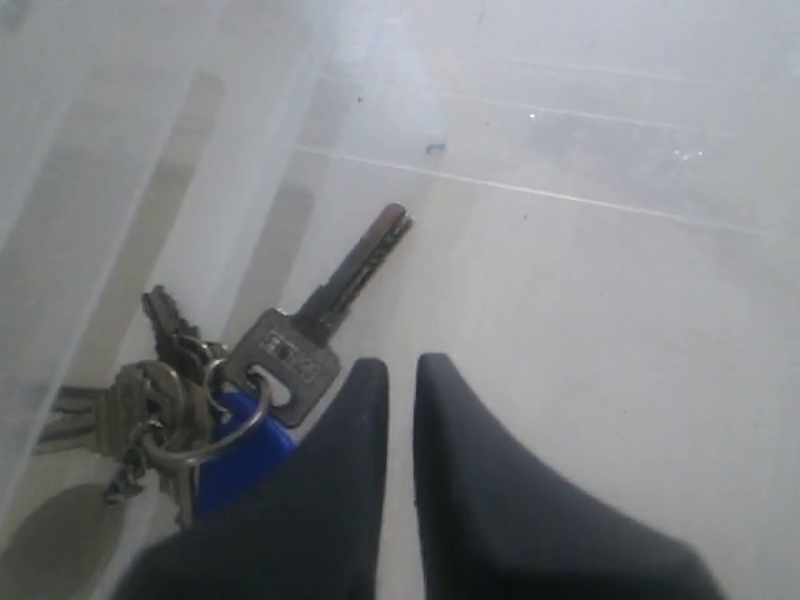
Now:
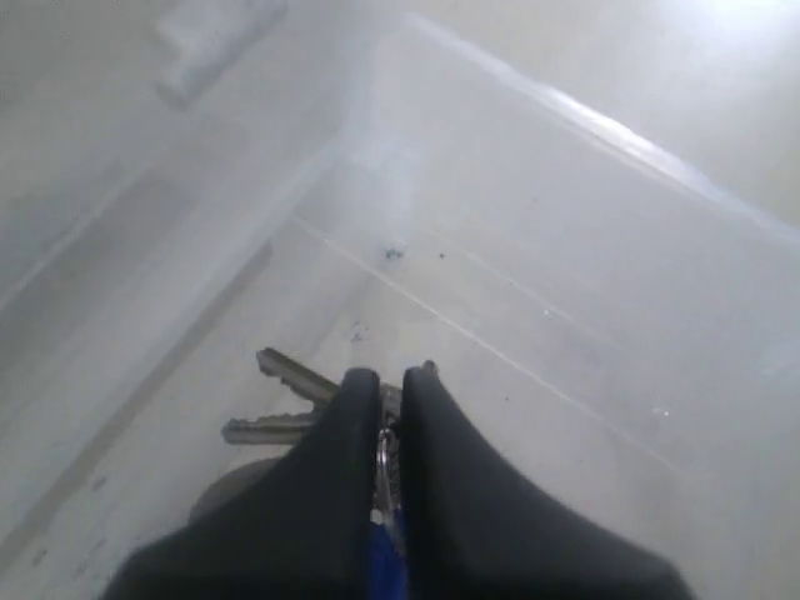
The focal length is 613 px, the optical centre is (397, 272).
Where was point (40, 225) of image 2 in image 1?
[25, 261]
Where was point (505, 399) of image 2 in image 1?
[510, 242]
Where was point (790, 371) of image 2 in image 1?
out of view
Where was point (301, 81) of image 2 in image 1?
[208, 22]
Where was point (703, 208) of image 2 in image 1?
out of view
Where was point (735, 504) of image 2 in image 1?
[793, 249]
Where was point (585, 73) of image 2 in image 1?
out of view
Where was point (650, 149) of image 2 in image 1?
out of view
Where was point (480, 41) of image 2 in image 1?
out of view
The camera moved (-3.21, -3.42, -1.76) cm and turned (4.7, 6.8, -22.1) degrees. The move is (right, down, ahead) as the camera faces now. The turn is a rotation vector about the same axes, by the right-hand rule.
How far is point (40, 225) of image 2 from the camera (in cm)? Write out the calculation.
Match in image 1: (25, 261)
Lens distortion: small
With the camera's turn undone = (25, 261) rotated by (-4.7, -6.8, 22.1) degrees = (-52, 147)
Disparity in x = -52 - 40 = -92 px
Pixels from centre = -52 - 397 = -449 px
Depth = (focal length × move right - pixels from centre × move ahead) / disparity = (613 × (-3.21) - (-449) × (-1.76)) / (-92) = (-1967.73 - 790.24) / (-92) = -2757.97 / (-92) = 30.0 cm
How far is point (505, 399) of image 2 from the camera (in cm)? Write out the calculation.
Match in image 1: (510, 242)
Lens distortion: small
With the camera's turn undone = (510, 242) rotated by (-4.7, -6.8, 22.1) degrees = (431, 322)
Disparity in y = 322 - 399 = -77 px
Pixels from centre = 322 - 272 = 50 px
Depth = (focal length × move down - pixels from centre × move ahead) / disparity = (613 × (-3.42) - 50 × (-1.76)) / (-77) = (-2096.46 - (-88)) / (-77) = -2008.46 / (-77) = 26.1 cm
